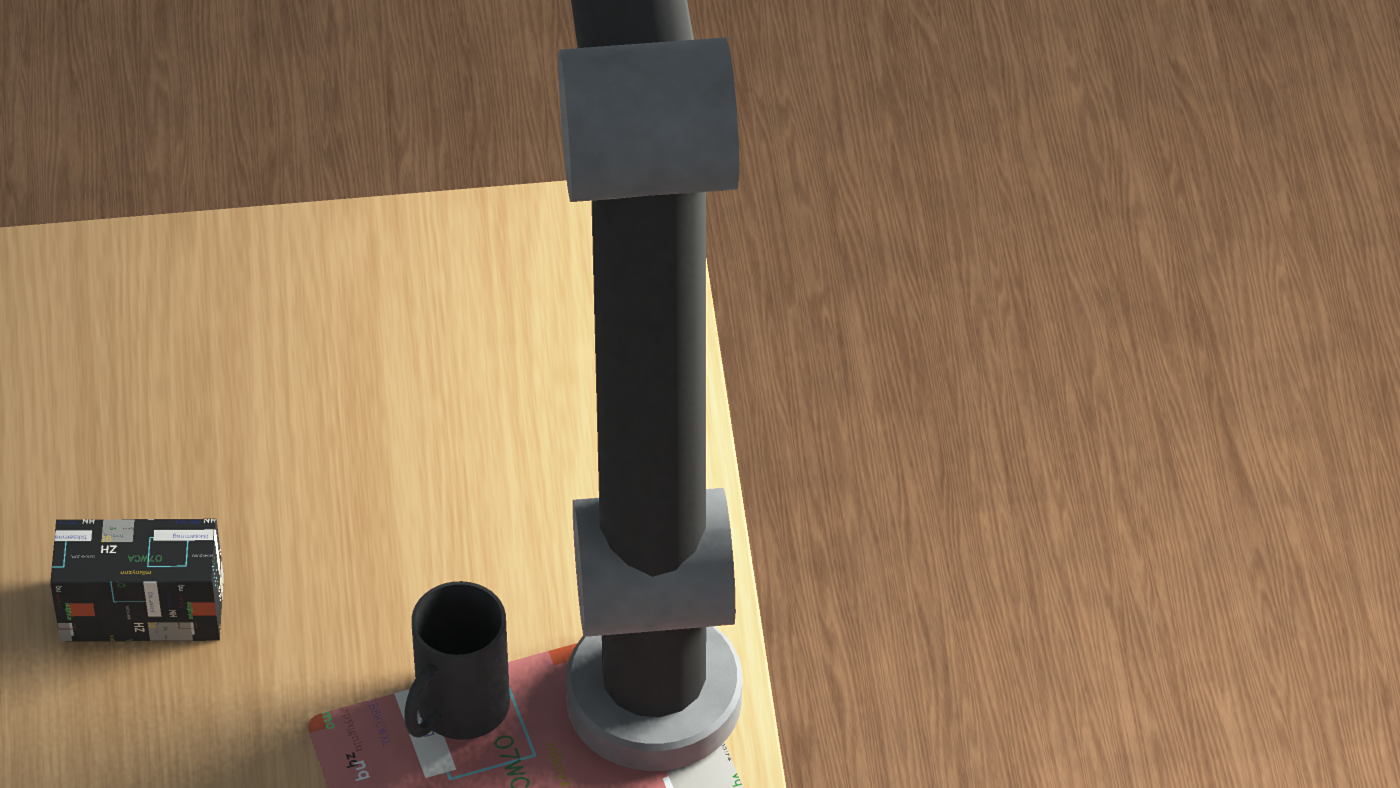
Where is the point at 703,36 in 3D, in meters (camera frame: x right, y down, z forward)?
(0.004, -0.390, 5.220)

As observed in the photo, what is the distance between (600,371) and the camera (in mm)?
3376

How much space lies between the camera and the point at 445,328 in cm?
393.8

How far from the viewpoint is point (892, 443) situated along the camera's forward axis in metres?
4.87

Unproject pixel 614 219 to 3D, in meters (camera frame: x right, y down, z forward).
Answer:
(-0.058, -0.118, 3.237)

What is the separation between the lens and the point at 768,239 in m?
5.04

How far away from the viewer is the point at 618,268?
3.27 meters

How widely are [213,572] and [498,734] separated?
253 mm

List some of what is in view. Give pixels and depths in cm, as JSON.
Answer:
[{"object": "mug", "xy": [458, 662], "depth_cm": 359.9}]

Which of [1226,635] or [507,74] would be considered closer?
[1226,635]

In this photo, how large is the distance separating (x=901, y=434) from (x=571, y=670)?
1.25m

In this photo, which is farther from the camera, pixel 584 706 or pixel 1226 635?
pixel 1226 635

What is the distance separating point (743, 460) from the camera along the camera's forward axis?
4.85 meters

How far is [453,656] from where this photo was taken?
3595 millimetres

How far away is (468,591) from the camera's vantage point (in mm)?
3644

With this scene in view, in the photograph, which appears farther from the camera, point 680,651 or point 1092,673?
point 1092,673

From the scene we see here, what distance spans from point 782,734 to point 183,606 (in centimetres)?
107.0

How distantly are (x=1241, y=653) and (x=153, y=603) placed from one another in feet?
4.57
